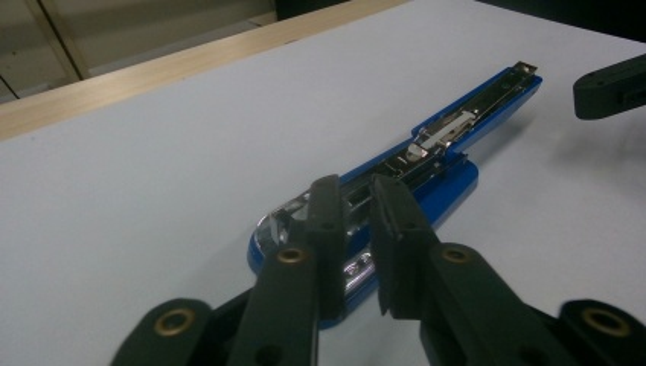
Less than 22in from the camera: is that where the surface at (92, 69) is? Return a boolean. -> false
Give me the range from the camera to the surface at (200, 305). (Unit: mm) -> 62mm
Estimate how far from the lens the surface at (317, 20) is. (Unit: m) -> 0.435m
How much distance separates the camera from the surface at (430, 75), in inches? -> 11.5in
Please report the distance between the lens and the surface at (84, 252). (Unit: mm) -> 157mm
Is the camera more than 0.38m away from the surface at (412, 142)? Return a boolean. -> false
